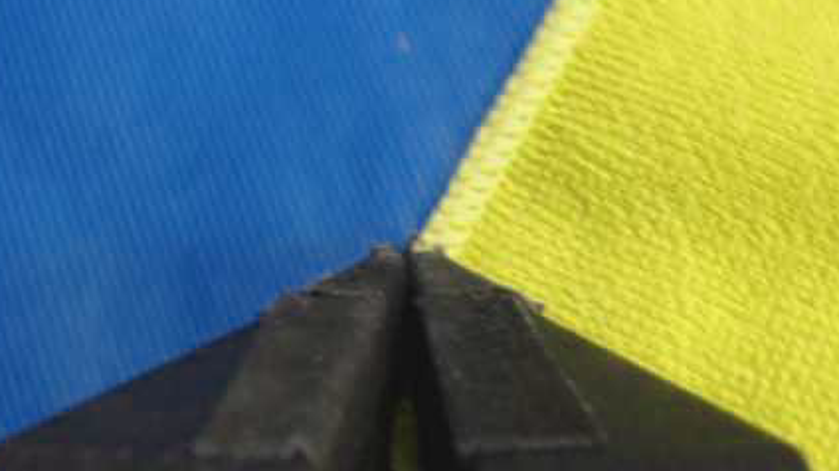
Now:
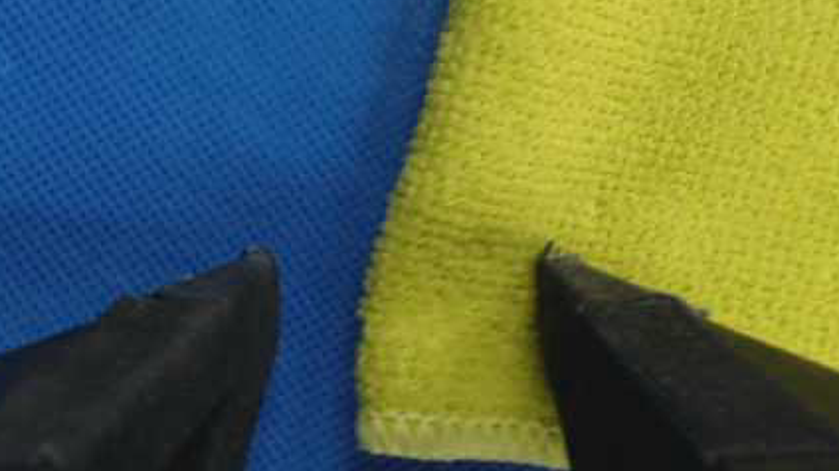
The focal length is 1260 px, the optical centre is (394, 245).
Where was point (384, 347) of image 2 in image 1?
out of view
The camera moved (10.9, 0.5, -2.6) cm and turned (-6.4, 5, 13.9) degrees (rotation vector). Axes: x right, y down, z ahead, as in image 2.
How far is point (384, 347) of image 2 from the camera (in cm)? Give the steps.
Same point in image 1: out of view, so can't triangulate
Depth ≈ 16.0 cm
